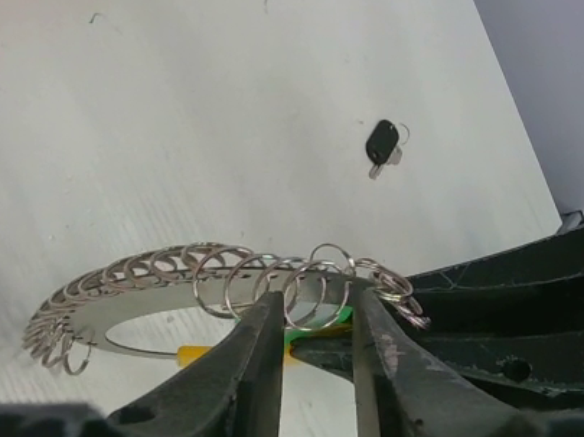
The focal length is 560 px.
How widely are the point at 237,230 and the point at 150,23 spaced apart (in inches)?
4.92

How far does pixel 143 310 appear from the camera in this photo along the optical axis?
0.593ft

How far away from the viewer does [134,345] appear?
0.264 metres

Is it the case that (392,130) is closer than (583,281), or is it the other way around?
(583,281)

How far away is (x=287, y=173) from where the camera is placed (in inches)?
14.36

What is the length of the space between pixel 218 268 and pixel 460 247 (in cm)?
36.7

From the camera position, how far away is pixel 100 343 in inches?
9.55

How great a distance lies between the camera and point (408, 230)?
0.443 metres

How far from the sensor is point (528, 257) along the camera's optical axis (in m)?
0.201

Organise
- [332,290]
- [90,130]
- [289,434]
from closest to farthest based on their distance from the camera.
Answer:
[332,290]
[90,130]
[289,434]

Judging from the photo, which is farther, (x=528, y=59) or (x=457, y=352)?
(x=528, y=59)

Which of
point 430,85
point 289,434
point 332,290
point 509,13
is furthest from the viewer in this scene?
point 509,13

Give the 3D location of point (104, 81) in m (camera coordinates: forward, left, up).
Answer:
(0.291, 0.094, 0.069)

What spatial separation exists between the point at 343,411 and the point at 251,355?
0.266 metres

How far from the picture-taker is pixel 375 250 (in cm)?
40.6

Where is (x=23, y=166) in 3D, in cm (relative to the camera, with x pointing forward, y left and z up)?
(25.2, 11.7, 2.2)

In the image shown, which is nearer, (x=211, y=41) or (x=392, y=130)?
(x=211, y=41)

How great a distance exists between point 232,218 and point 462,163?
0.292 metres

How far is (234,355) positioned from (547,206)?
2.129 ft

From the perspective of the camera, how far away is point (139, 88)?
0.304 m

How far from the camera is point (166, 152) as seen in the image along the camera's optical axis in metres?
0.305

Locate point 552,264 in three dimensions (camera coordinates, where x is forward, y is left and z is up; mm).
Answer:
(195, -93, -17)

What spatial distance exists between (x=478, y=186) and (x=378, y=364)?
19.19 inches
